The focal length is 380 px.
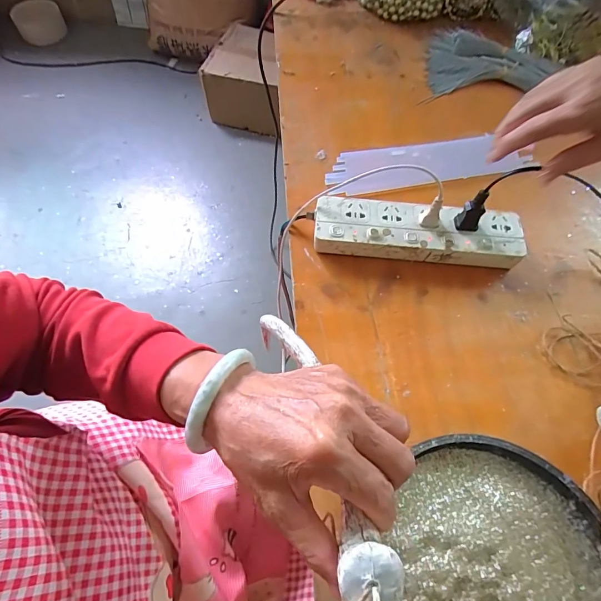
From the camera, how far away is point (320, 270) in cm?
46.6

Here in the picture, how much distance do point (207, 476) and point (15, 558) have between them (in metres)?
0.224

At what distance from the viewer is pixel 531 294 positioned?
0.464 meters

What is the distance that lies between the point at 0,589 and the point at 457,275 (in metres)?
0.481

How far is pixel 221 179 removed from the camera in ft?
4.637

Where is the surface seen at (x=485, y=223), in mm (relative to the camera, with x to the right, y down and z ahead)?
(228, -95, 469)

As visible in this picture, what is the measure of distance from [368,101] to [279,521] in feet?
2.066

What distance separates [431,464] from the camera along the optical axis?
0.365 metres

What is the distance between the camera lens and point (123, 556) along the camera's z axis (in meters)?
0.288

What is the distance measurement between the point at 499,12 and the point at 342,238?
651 millimetres

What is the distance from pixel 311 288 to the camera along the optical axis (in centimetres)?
45.3

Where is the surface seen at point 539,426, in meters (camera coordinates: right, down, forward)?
(0.243, 0.128, 0.387)

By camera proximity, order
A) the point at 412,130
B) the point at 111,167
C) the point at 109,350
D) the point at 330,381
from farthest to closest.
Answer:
1. the point at 111,167
2. the point at 412,130
3. the point at 109,350
4. the point at 330,381

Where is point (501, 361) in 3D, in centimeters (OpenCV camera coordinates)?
(22.2, 6.8, 42.2)

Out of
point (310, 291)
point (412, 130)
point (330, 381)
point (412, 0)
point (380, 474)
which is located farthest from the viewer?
point (412, 0)

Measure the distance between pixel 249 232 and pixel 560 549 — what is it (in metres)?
1.085

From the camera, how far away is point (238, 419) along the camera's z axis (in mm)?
213

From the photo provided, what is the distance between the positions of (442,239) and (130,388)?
0.374m

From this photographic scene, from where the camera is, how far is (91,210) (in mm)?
1286

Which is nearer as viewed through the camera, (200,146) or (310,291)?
(310,291)

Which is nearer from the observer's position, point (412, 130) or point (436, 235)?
point (436, 235)

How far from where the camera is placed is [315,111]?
0.602 meters
